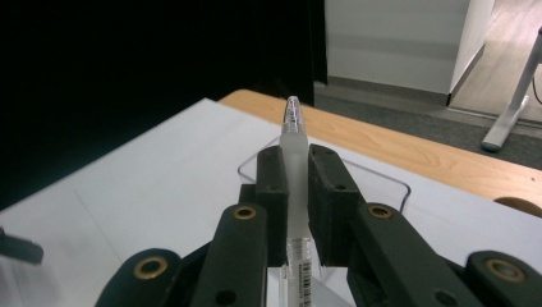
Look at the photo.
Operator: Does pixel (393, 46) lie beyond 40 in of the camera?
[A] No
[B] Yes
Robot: B
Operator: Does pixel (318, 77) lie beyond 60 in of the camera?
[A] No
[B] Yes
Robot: B
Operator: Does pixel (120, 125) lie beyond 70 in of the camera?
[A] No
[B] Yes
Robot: A
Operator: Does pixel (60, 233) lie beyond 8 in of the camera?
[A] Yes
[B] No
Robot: A
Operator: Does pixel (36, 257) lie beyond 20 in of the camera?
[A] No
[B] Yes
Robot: A
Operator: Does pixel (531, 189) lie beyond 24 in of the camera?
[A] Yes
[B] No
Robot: B
